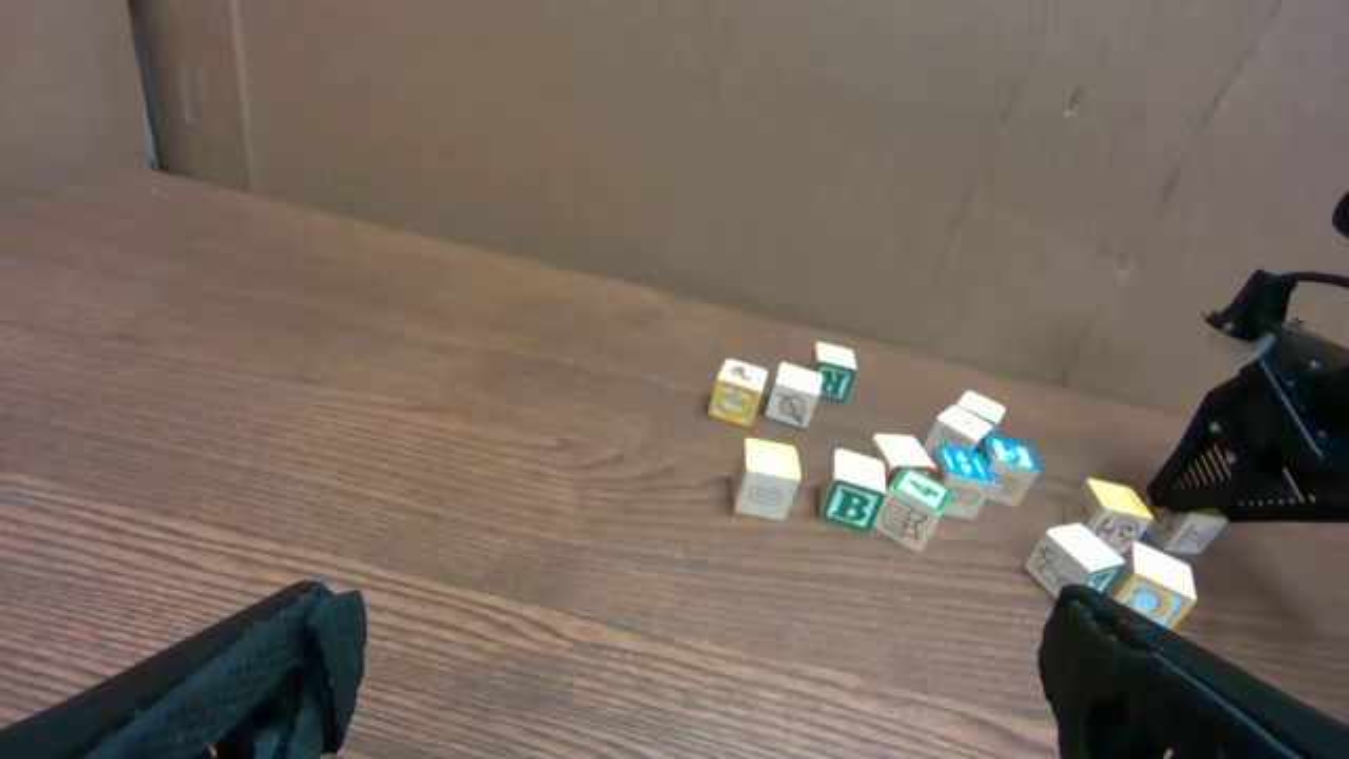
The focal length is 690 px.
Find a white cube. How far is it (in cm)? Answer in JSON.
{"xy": [1076, 559], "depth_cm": 36.0}
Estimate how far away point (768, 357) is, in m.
0.555
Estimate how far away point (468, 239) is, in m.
0.665
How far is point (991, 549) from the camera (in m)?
0.400
